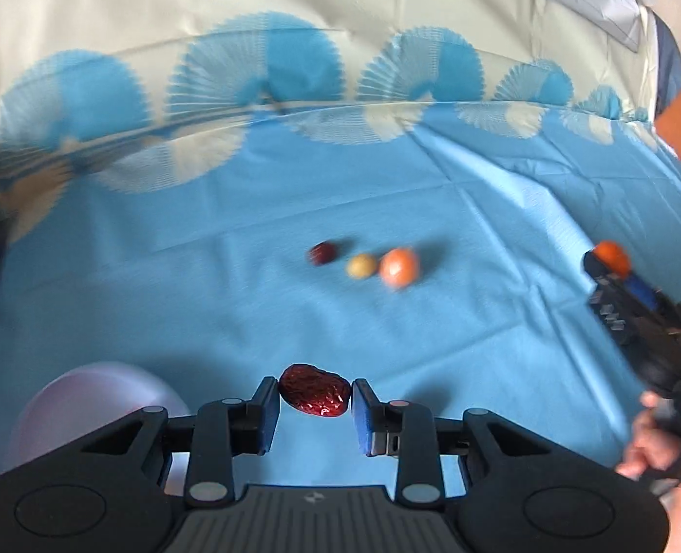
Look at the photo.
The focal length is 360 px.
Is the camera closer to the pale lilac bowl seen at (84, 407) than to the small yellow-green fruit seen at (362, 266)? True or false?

True

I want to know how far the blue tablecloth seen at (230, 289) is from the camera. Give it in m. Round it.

About 0.35 m

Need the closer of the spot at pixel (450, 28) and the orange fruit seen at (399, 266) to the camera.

The orange fruit seen at (399, 266)

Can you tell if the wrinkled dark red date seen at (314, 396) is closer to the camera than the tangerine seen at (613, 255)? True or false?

True

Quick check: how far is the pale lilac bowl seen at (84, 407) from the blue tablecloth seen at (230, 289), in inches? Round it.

About 7 in

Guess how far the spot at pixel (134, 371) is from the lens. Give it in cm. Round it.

About 27 cm

